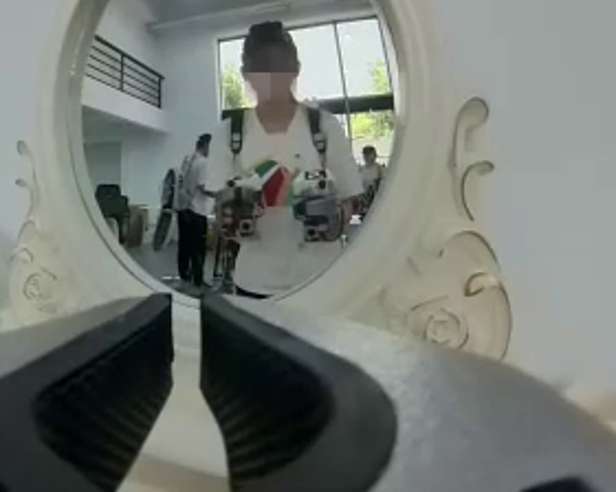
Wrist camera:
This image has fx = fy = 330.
From the lens, the spot at column 53, row 58 is about 12.8 inches away.
From the lens, the spot at column 23, row 240 is about 14.9 inches away.
The direct distance between the spot at column 355, row 108 and the spot at column 75, row 161 works out to 15.3 inches.
